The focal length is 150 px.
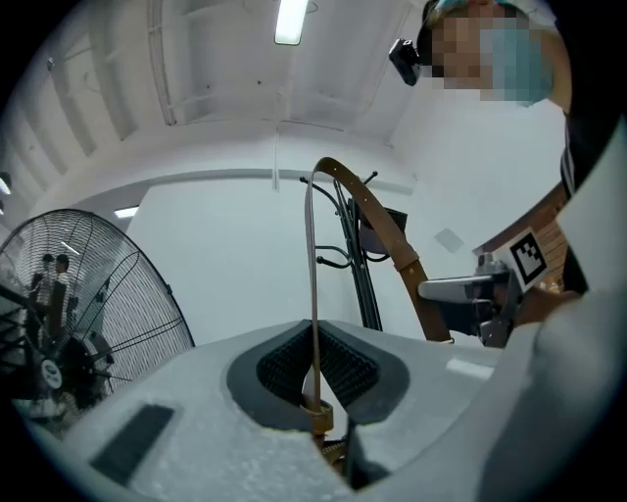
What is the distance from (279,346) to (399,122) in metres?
2.579

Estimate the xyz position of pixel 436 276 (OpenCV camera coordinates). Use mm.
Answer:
(870, 188, 867)

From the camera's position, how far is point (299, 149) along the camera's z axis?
45.82 inches

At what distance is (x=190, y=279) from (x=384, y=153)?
7.206 feet

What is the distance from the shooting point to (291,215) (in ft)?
2.774

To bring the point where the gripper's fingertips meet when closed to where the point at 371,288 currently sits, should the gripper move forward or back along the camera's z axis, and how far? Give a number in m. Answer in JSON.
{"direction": "forward", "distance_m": 0.289}

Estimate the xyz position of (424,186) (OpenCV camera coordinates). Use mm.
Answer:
(1177, -667, 1287)

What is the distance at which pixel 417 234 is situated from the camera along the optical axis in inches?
40.44

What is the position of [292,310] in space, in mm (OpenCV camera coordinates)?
(-92, 263, 609)

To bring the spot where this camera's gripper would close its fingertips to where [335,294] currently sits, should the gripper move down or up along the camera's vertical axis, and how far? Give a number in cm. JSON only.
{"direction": "down", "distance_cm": 15.9}

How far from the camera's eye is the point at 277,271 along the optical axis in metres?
0.679

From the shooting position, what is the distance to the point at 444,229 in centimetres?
104.2

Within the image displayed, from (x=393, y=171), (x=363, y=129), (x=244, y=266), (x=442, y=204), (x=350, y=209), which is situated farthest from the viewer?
(x=363, y=129)

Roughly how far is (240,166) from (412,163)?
1.800 meters

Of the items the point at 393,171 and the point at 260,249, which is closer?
the point at 260,249

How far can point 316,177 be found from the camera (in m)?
1.051

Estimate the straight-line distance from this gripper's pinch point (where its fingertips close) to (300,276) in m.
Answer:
0.585

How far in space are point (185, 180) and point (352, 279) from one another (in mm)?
1316

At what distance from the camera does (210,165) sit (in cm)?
87.7

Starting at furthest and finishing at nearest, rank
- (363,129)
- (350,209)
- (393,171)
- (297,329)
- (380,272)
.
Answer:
(363,129) → (393,171) → (380,272) → (350,209) → (297,329)

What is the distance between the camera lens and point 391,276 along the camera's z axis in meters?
0.789

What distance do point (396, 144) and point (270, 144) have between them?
1.627 m

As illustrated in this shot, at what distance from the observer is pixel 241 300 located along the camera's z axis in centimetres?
58.7

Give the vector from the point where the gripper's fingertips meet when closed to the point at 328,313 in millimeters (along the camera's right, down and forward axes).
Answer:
(59, 232, 519)

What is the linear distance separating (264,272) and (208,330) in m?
0.358

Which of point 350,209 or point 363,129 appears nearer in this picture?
point 350,209

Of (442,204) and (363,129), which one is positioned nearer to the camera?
(442,204)
